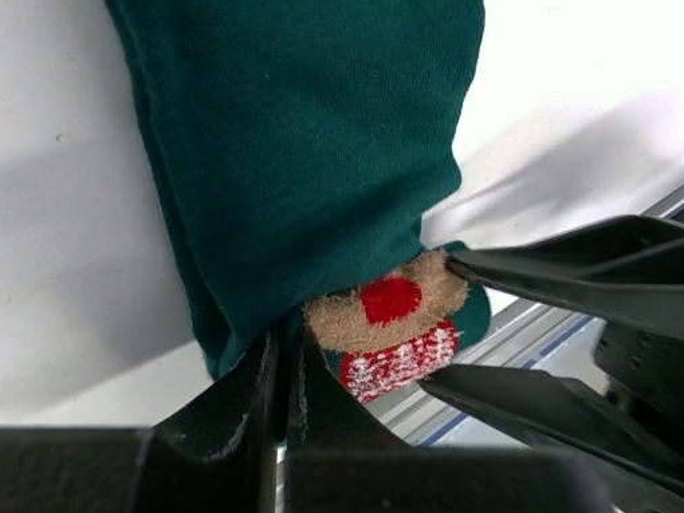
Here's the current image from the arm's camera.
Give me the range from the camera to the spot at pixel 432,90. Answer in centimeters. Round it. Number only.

14

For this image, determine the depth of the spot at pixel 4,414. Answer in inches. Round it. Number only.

5

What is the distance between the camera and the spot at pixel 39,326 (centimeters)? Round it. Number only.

12

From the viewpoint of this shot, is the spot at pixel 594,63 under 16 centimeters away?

no

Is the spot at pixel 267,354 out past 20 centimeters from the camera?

no

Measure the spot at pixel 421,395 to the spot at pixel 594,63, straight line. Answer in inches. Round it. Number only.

7

